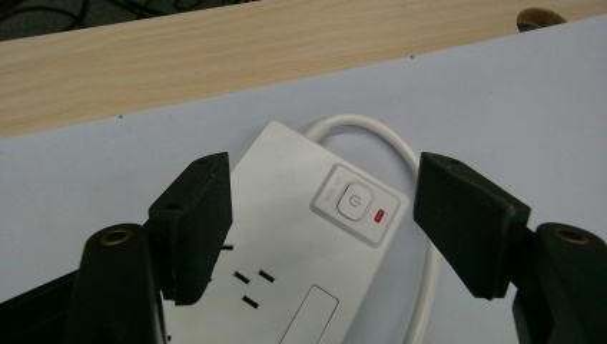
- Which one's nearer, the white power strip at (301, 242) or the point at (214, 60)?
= white power strip at (301, 242)
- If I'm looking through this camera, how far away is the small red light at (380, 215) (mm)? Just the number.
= 152
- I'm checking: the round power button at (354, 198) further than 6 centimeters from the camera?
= Yes.
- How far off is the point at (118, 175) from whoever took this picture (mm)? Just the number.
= 176
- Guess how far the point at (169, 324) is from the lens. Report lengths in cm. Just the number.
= 13.0
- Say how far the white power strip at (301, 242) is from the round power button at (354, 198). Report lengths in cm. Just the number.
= 3.4
